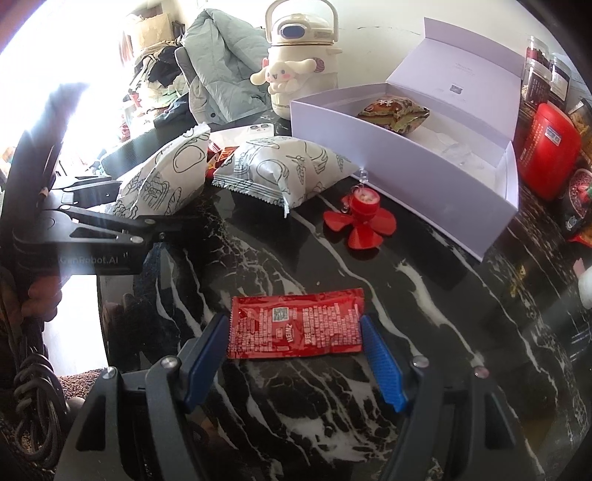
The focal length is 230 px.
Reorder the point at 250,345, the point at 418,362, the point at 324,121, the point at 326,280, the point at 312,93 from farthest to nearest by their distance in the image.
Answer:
the point at 312,93 > the point at 324,121 > the point at 326,280 > the point at 250,345 > the point at 418,362

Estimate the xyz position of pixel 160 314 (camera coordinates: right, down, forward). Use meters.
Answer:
(-0.092, 0.040, 0.134)

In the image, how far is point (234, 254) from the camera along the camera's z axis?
159mm

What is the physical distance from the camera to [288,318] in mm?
121

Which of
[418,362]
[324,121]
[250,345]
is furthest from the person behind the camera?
[324,121]

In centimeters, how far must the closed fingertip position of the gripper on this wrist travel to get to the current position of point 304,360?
2.5

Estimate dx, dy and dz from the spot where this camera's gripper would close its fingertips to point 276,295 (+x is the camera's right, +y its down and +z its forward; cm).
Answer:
(-1.2, -1.2, 1.0)

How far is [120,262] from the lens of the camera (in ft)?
0.311

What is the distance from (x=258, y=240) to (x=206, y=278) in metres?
0.047

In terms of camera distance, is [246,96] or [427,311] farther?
[246,96]

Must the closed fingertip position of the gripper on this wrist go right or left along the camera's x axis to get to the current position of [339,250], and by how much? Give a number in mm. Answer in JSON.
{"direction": "right", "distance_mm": 30}

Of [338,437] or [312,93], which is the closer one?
[338,437]

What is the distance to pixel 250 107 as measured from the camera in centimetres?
64.7

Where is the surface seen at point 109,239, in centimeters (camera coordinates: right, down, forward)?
(-9.3, -0.9, 8.6)

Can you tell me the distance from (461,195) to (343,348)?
0.439ft

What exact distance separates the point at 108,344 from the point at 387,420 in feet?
0.636

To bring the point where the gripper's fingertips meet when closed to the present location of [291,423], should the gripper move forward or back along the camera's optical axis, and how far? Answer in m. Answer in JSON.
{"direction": "back", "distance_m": 0.034}

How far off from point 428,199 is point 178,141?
192 millimetres

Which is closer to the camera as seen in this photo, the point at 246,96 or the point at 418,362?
the point at 418,362

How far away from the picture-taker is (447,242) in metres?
0.154

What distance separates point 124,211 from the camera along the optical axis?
120mm

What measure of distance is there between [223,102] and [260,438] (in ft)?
2.638

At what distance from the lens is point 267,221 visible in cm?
17.5

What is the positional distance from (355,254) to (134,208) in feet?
0.510

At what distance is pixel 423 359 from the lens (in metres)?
0.070

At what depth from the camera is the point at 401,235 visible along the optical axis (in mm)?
161

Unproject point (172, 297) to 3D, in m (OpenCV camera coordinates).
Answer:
(-0.085, 0.029, 0.141)
